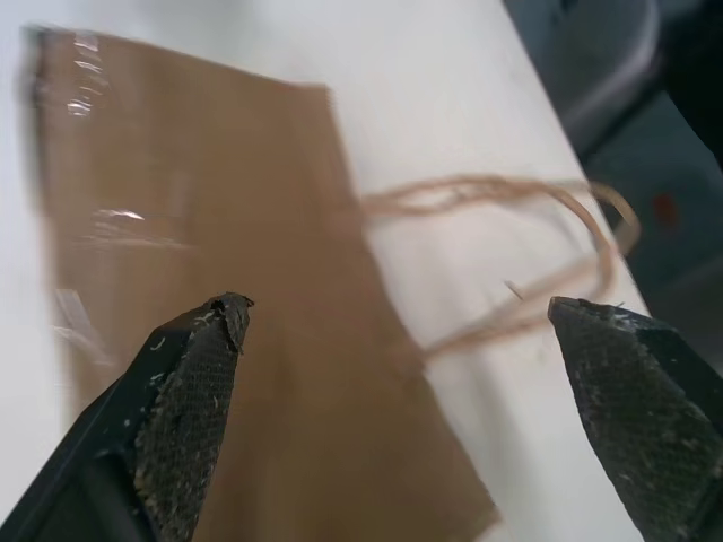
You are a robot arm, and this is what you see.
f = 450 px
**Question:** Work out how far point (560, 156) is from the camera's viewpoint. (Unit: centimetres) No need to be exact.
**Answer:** Roughly 20 centimetres from the viewpoint.

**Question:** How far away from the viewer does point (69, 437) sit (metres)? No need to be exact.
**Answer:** 0.06 metres or so.

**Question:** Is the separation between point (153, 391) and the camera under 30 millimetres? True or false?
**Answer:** false

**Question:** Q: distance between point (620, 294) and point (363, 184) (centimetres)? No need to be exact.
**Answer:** Straight line: 12 centimetres.

